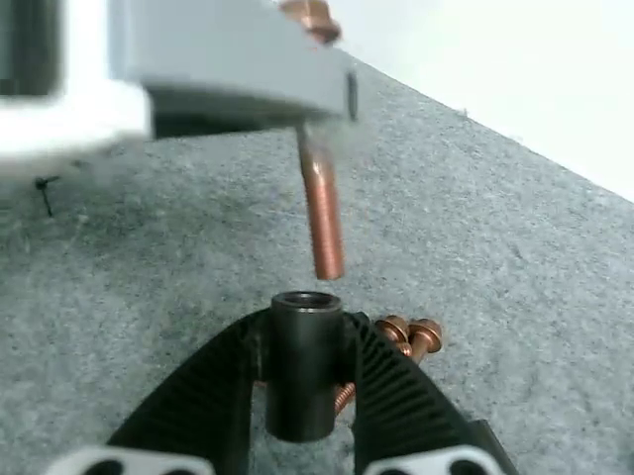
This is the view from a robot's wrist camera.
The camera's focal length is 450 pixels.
The sleeve @ <302, 378> appears at a camera distance of 0.112 meters.
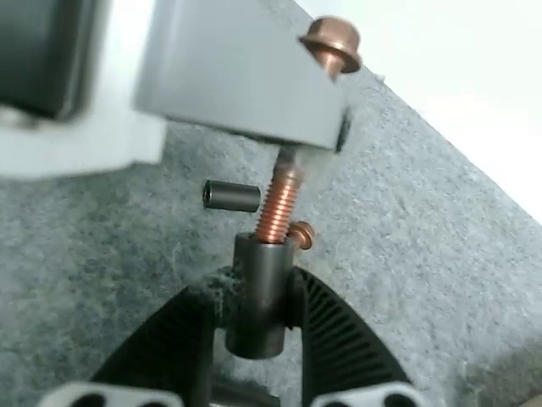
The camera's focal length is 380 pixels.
The spare sleeve @ <230, 195> appears at a camera distance of 0.230 meters.
